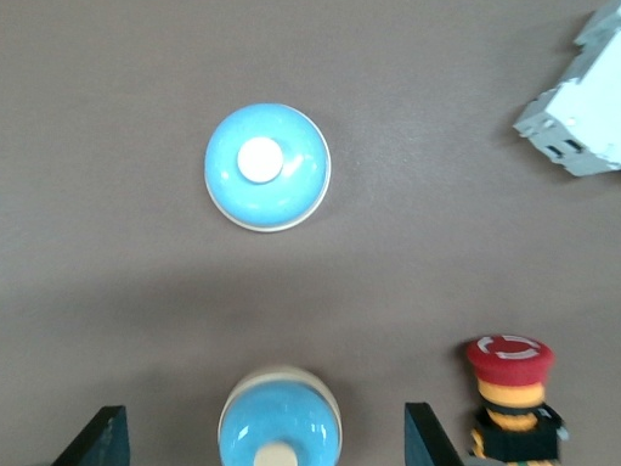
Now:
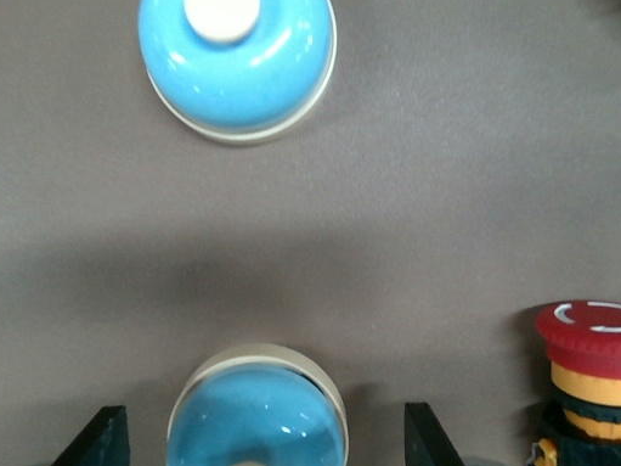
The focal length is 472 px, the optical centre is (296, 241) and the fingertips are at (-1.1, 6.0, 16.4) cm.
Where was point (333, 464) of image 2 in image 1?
[331, 446]
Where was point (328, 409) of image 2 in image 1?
[328, 410]
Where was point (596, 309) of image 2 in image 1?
[504, 341]
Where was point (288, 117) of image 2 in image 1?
[299, 218]
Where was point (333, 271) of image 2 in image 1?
[331, 316]
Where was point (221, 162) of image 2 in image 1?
[254, 242]
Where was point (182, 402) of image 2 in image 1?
[231, 403]
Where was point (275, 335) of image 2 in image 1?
[291, 359]
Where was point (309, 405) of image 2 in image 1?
[315, 407]
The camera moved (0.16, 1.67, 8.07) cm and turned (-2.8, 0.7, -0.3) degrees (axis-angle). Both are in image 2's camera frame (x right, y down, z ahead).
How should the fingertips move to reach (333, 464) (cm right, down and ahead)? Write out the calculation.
In image 1: (331, 446)
Lens distortion: small
With the camera's turn undone = (331, 446) rotated by (2.8, -0.7, 0.3) degrees = (324, 419)
Parallax in y = 419 - 464 = -45 px
Pixels from centre = 419 - 241 = 178 px
Depth = (focal length · move down - pixels from centre · move ahead) / parallax = (472 · 1.67 - 178 · 8.07) / (-45) = (788.24 - 1436.46) / (-45) = -648.22 / (-45) = 14.4 cm
Right of the camera = (x - centre x) · depth / focal length = (333 - 296) · 14.4 / 472 = 1.1 cm
Down from the camera = (y - centre y) · depth / focal length = (464 - 241) · 14.4 / 472 = 6.8 cm
Offset = (right, down, depth) - fingertips = (1.1, 6.8, 14.4) - (-1.1, 6.0, 16.4) = (2.2, 0.8, -2.0) cm
Between the fingers? maybe
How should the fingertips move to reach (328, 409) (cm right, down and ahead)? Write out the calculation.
In image 1: (328, 410)
Lens distortion: small
With the camera's turn undone = (328, 410) rotated by (2.8, -0.7, 0.3) degrees = (321, 384)
Parallax in y = 384 - 409 = -25 px
Pixels from centre = 384 - 241 = 143 px
Depth = (focal length · move down - pixels from centre · move ahead) / parallax = (472 · 1.67 - 143 · 8.07) / (-25) = (788.24 - 1154.01) / (-25) = -365.77 / (-25) = 14.6 cm
Right of the camera = (x - centre x) · depth / focal length = (328 - 296) · 14.6 / 472 = 1.0 cm
Down from the camera = (y - centre y) · depth / focal length = (409 - 241) · 14.6 / 472 = 5.2 cm
Offset = (right, down, depth) - fingertips = (1.0, 5.2, 14.6) - (-1.1, 6.0, 16.4) = (2.1, -0.8, -1.8) cm
Between the fingers? maybe
